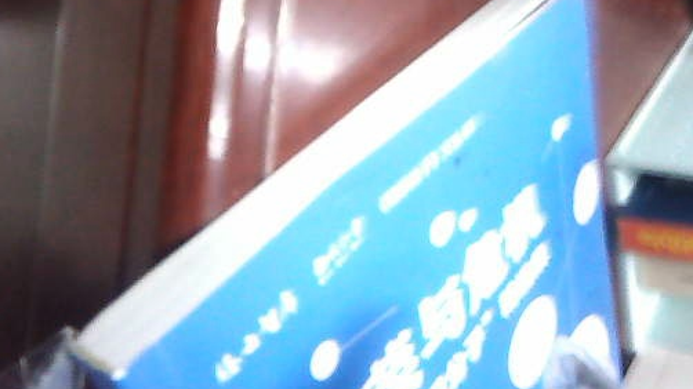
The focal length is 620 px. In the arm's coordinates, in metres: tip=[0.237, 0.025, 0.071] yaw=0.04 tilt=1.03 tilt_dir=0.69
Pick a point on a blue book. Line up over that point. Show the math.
Blue book: at (387, 293)
Going straight down, the gripper lands at: (228, 335)
Gap right in the image ≈ 0.041 m
Gap up in the image ≈ -0.001 m
Image right, in the arm's axes = (cos(yaw), sin(yaw)) = (cos(0.04), sin(0.04)) = (0.999, 0.040)
Image up, in the arm's axes = (-sin(yaw), cos(yaw)) = (-0.040, 0.999)
Move = gap right * image right + gap up * image up = 0.041 * (0.999, 0.040) + (-0.001) * (-0.040, 0.999) = (0.041, 0.001) m
Target = tip + move = (0.237, 0.025) + (0.041, 0.001) = (0.278, 0.026) m
Distance to move = sqrt(0.041^2 + 0.001^2) = 0.041 m
Lined up before the move (within 0.02 m)? 0.041 >= 0.02, so no
